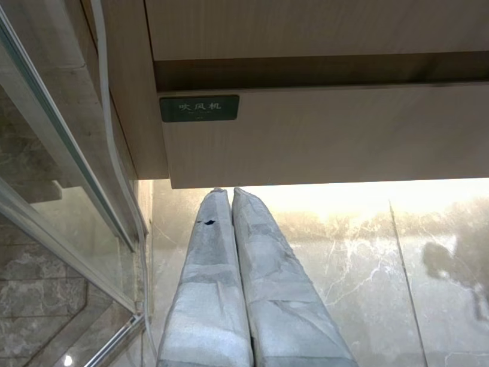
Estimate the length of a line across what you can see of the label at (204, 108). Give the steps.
Physical size ≈ 9.5 cm
Opposite edges: (160, 110), (238, 107)
Apparent size = √((238 - 160)² + (110 - 107)²) = 78 px
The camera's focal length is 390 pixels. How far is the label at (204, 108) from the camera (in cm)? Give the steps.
Depth = focal length × physical size / apparent size = 390 × 9.5 / 78 = 47.5 cm
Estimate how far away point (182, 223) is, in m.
0.813
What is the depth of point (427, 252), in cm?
76.1
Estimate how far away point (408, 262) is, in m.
0.754
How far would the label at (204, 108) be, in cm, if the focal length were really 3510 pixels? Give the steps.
Depth = focal length × physical size / apparent size = 3510 × 9.5 / 78 = 427.5 cm
